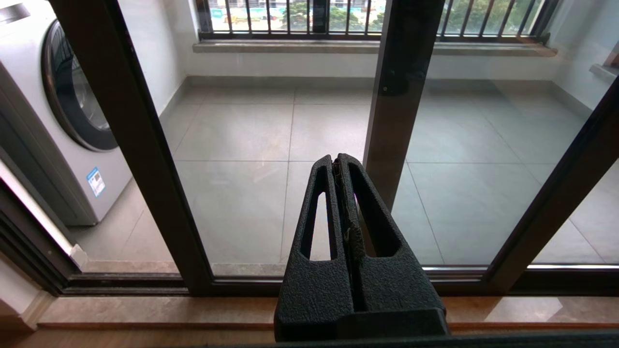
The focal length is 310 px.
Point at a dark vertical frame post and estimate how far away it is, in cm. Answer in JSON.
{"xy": [411, 16], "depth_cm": 43.4}
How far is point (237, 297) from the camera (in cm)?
96.6
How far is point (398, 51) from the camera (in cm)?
46.9
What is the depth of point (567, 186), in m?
0.606
